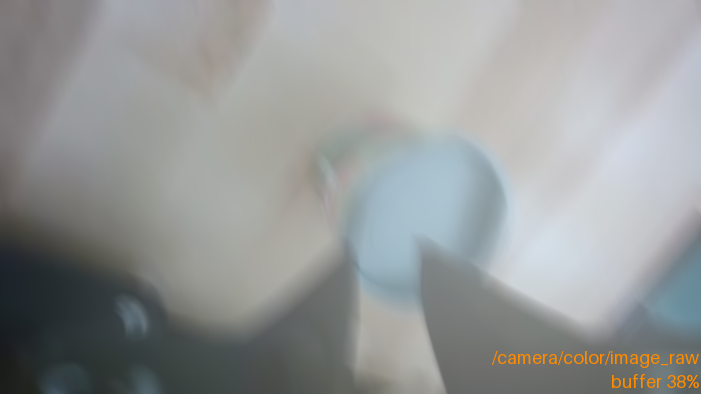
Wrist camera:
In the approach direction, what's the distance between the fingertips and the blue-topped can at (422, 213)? About 1.8 centimeters along the axis.
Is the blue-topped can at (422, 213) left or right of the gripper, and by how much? 1.4 centimeters right.
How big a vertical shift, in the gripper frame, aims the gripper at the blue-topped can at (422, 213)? Offset is 0.9 centimeters up.
